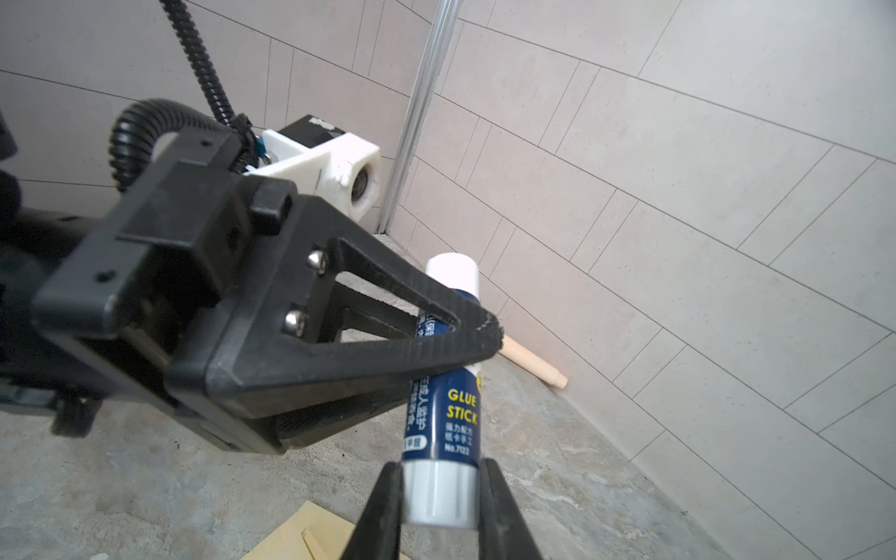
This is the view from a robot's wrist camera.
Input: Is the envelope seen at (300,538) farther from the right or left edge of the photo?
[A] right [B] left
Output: [A] right
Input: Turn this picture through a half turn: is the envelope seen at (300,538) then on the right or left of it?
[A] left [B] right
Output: [B] right
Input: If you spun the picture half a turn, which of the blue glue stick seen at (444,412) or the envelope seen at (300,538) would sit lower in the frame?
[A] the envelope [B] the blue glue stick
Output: [B] the blue glue stick
